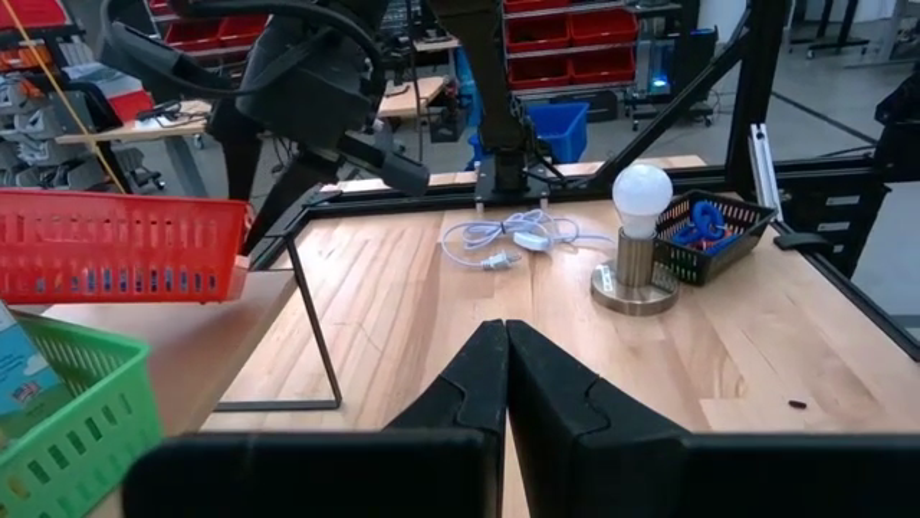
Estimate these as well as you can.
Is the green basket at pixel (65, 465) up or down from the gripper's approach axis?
It's down.
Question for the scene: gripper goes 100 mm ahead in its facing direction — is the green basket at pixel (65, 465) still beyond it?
No.
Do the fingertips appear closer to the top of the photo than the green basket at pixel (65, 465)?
Yes.
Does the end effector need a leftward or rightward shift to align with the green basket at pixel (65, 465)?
I'd say left.
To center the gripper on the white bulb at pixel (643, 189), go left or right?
For the white bulb at pixel (643, 189), it's right.
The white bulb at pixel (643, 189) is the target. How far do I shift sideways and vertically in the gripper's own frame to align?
You'd move 0.170 m to the right and 0.034 m down.
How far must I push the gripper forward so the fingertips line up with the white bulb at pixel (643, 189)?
Looks like 0.372 m.
